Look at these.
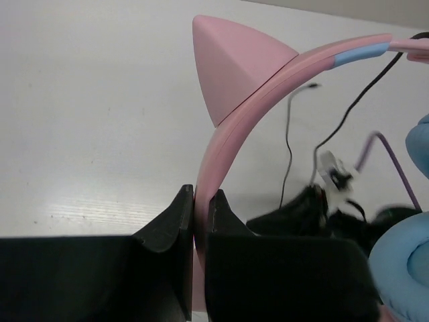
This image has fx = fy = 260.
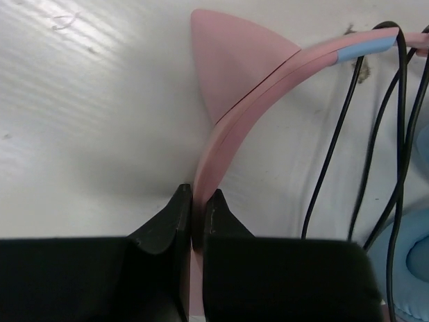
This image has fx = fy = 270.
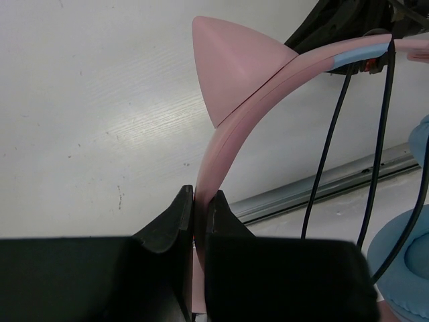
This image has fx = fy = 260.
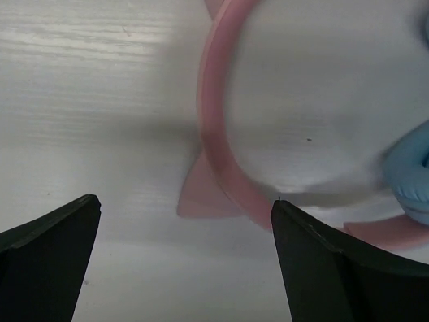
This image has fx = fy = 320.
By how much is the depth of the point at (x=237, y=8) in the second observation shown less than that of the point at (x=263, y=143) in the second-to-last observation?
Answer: 0.269 metres
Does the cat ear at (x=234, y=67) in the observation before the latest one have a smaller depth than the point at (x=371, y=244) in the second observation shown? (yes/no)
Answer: yes
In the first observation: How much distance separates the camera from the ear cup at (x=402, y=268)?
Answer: approximately 0.155 metres
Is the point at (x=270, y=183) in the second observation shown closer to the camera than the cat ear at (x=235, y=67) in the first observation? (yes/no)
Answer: no
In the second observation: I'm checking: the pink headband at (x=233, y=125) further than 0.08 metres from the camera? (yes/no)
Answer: yes
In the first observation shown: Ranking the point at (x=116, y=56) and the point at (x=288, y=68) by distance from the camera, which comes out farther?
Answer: the point at (x=116, y=56)
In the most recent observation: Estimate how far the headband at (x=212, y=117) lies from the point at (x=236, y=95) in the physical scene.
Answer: approximately 0.020 metres
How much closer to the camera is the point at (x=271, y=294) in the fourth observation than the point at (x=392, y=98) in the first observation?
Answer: 0.376 metres
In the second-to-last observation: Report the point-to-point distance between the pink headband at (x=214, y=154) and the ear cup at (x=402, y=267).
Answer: approximately 0.133 metres
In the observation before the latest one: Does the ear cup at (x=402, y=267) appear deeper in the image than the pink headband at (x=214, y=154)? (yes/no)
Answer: yes
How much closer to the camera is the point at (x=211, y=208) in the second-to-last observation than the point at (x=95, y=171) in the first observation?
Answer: 0.361 metres
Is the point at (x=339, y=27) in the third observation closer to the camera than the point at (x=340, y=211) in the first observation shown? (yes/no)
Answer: yes
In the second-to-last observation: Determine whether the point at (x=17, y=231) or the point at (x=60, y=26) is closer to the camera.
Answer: the point at (x=60, y=26)
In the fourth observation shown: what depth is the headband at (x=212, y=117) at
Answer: approximately 0.197 metres
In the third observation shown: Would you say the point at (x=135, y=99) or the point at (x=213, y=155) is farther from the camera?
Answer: the point at (x=135, y=99)
